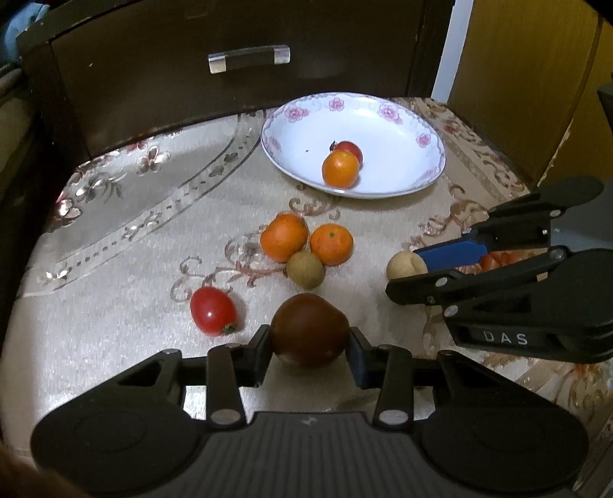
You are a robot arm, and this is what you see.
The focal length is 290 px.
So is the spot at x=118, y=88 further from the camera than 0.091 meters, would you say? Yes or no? yes
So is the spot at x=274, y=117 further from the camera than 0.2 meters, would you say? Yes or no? yes
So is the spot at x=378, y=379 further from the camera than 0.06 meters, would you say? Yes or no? yes
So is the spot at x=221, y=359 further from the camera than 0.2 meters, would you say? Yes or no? no
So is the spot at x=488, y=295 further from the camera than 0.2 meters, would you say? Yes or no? no
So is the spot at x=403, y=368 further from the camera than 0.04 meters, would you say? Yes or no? yes
